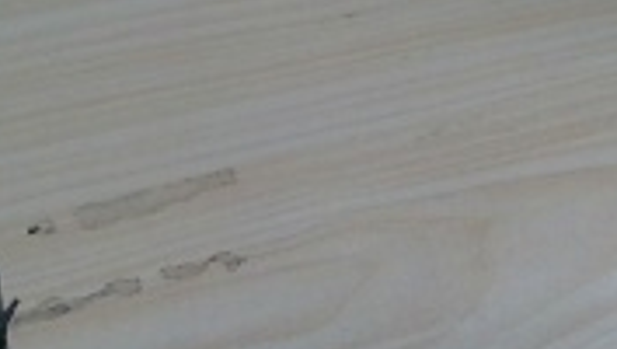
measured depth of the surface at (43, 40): 0.23 m
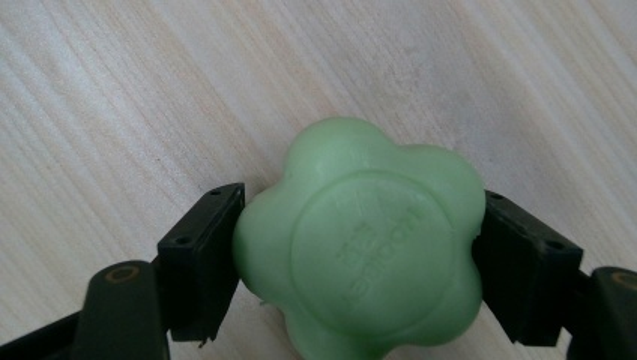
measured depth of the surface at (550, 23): 0.11 m
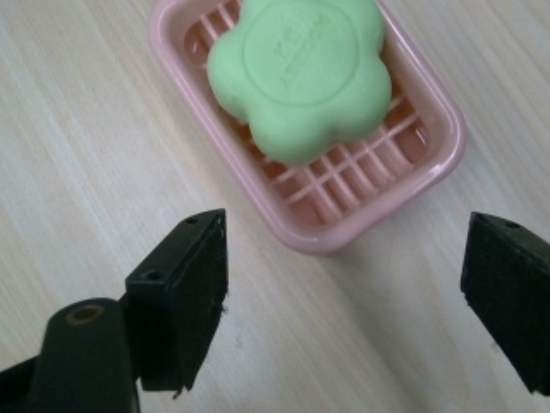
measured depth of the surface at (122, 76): 0.19 m
